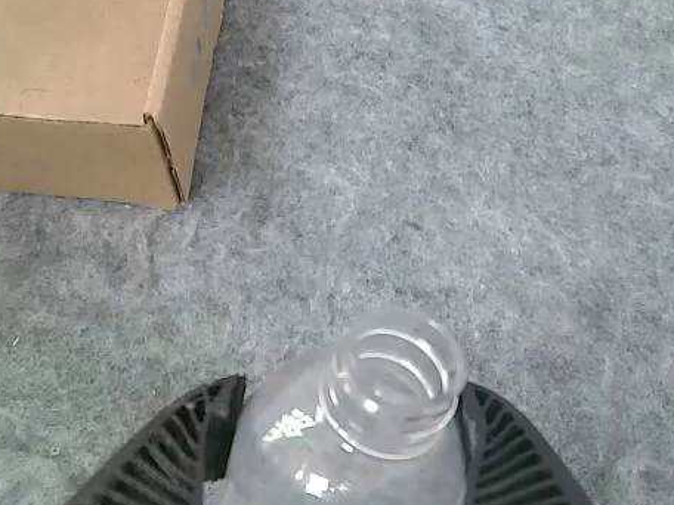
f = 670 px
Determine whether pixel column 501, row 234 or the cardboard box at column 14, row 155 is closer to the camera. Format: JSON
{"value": "cardboard box at column 14, row 155"}

